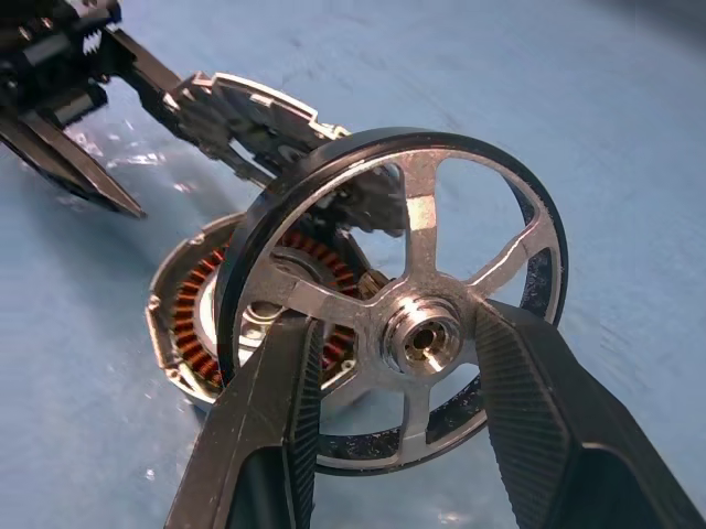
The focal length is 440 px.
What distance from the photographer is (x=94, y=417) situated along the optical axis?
186 mm

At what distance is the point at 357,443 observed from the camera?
11.1 cm

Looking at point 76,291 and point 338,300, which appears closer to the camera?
point 338,300

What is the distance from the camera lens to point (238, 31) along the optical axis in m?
0.360

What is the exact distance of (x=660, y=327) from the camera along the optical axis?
228 millimetres

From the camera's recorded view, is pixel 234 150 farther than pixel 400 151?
Yes

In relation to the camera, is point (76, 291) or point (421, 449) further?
point (76, 291)

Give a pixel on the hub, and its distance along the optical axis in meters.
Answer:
(426, 337), 0.097 meters

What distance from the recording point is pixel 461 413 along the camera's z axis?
11.5 centimetres

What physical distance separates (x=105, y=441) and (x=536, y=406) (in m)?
0.183

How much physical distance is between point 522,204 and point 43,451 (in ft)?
0.672

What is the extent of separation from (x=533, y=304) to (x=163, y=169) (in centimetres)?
23.0

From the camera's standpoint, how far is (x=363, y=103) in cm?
31.4

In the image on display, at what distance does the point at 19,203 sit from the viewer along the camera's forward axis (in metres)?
0.236

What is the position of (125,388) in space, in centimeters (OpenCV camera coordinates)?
(-9.9, 5.5, 19.1)

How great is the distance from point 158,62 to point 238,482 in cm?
20.1

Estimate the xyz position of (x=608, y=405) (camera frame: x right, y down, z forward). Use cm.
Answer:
(3.8, 2.1, 6.4)

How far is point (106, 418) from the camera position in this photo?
0.609 feet
